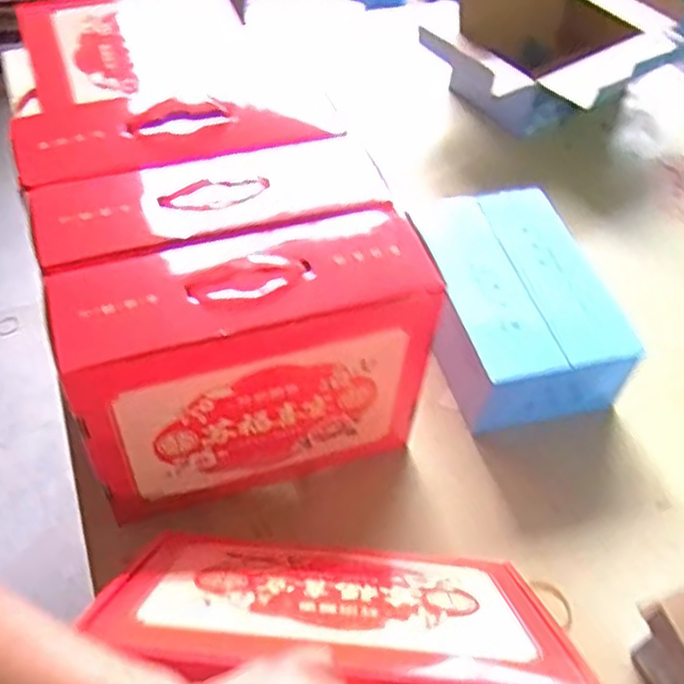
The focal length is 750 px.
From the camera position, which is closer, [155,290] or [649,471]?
[155,290]

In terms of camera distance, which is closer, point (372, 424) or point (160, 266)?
point (160, 266)

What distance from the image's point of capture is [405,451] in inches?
34.63

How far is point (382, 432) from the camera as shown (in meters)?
0.825

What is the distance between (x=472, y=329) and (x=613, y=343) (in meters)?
0.165

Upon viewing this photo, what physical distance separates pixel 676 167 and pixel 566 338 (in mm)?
608

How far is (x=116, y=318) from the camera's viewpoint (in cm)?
62.4

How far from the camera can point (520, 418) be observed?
0.898 metres

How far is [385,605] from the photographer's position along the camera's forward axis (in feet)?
1.852

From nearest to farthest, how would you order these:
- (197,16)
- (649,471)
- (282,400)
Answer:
(282,400) → (649,471) → (197,16)

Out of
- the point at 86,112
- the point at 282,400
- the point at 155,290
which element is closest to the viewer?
the point at 155,290

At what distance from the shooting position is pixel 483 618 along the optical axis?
559 millimetres

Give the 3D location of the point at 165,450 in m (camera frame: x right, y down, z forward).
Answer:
(-0.168, 0.103, 0.713)

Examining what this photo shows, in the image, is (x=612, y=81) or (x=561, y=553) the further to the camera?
(x=612, y=81)

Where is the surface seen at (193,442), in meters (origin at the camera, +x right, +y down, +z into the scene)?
(-0.142, 0.096, 0.716)

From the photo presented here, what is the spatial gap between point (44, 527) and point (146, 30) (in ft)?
3.555

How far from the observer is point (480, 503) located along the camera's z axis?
2.850 ft

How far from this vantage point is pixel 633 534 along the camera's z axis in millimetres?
841

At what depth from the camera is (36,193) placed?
2.355ft

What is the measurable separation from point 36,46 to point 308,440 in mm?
617

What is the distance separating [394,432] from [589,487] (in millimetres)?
249

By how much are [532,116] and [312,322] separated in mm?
758

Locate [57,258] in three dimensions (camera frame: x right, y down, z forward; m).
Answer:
(-0.249, -0.073, 0.661)
